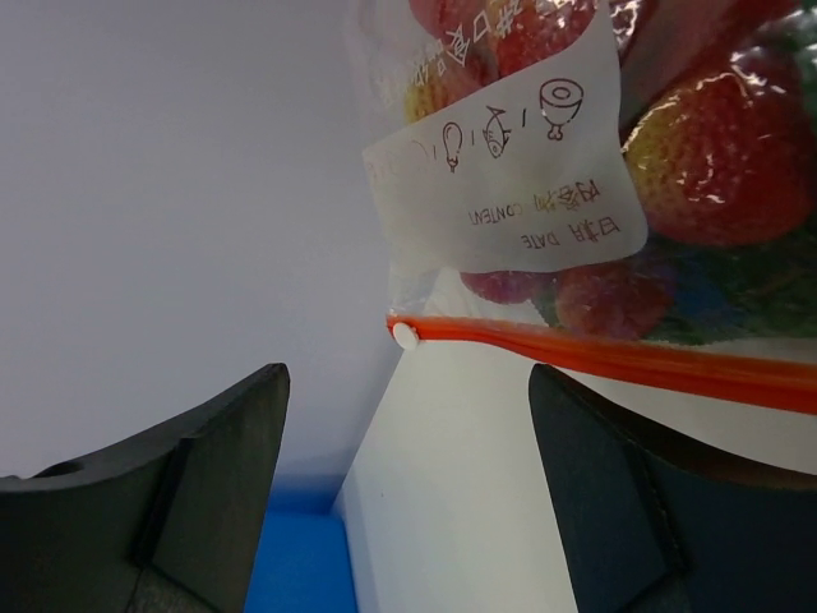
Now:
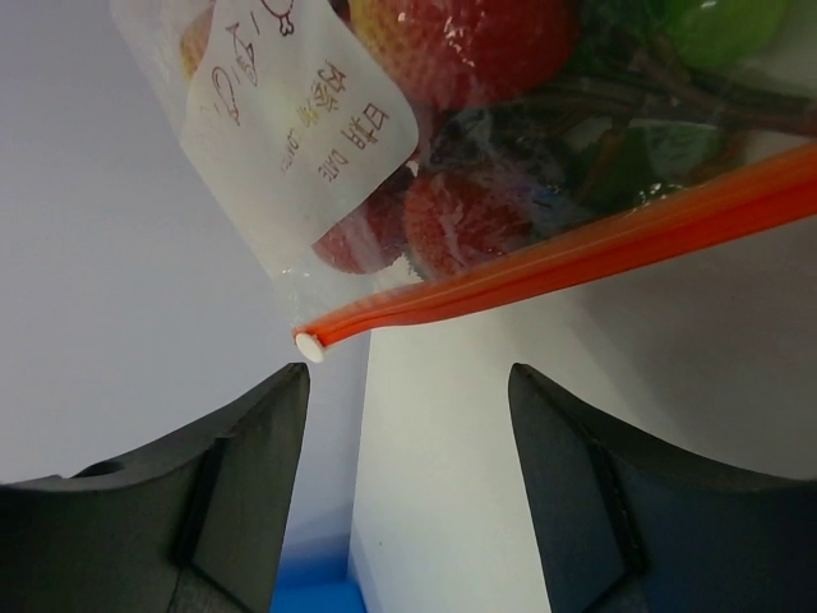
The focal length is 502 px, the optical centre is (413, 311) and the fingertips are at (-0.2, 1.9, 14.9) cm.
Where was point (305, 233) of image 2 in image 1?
[464, 263]
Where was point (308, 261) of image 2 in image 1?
[443, 277]
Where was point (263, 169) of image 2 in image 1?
[454, 208]
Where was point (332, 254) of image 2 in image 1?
[483, 287]
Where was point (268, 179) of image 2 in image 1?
[454, 216]
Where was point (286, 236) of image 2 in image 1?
[433, 255]
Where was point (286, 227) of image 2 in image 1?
[440, 251]
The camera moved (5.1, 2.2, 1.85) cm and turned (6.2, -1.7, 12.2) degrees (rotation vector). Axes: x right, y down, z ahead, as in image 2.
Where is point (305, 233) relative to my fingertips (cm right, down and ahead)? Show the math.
Match in image 1: (464, 263)
Lens distortion: small
Corrected for the turn = (464, 263) rotated by (-6.2, 1.7, -12.2) degrees = (473, 306)
Parallax in x = 473 - 305 = 168 px
Pixels from centre = 473 - 413 = 60 px
Depth = (focal length × move right - pixels from centre × move ahead) / parallax = (502 × 5.1 - 60 × 1.85) / 168 = (2560.2 - 111) / 168 = 2449.2 / 168 = 14.6 cm
Right of the camera = (x - centre x) × depth / focal length = (305 - 413) × 14.6 / 502 = -3.1 cm
Down from the camera = (y - centre y) × depth / focal length = (233 - 311) × 14.6 / 502 = -2.3 cm
Offset = (right, down, depth) - fingertips = (-3.1, -2.3, 14.6) - (-0.2, 1.9, 14.9) = (-2.9, -4.2, -0.3) cm
Between the fingers? no
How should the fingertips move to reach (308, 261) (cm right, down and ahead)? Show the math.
Match in image 1: (443, 277)
Lens distortion: small
Corrected for the turn = (443, 277) rotated by (-6.2, 1.7, -12.2) degrees = (456, 324)
Parallax in x = 456 - 308 = 148 px
Pixels from centre = 456 - 413 = 43 px
Depth = (focal length × move right - pixels from centre × move ahead) / parallax = (502 × 5.1 - 43 × 1.85) / 148 = (2560.2 - 79.55) / 148 = 2480.65 / 148 = 16.8 cm
Right of the camera = (x - centre x) × depth / focal length = (308 - 413) × 16.8 / 502 = -3.5 cm
Down from the camera = (y - centre y) × depth / focal length = (261 - 311) × 16.8 / 502 = -1.7 cm
Offset = (right, down, depth) - fingertips = (-3.5, -1.7, 16.8) - (-0.2, 1.9, 14.9) = (-3.3, -3.6, 1.9) cm
Between the fingers? no
